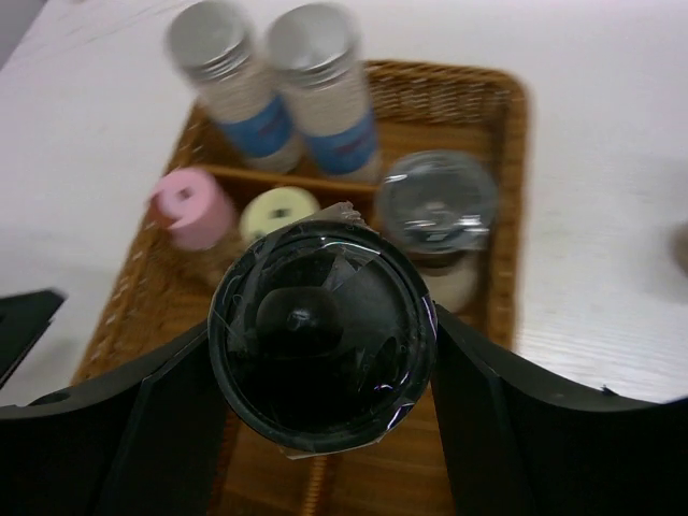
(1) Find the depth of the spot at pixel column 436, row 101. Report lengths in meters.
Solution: 0.378 m
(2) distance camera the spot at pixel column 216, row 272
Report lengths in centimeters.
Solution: 33.0 cm
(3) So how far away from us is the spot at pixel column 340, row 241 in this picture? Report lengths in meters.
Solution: 0.112 m
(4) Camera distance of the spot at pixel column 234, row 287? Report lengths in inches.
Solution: 4.3 in
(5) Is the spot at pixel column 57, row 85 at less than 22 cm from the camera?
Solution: no
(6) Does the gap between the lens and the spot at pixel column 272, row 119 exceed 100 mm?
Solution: yes
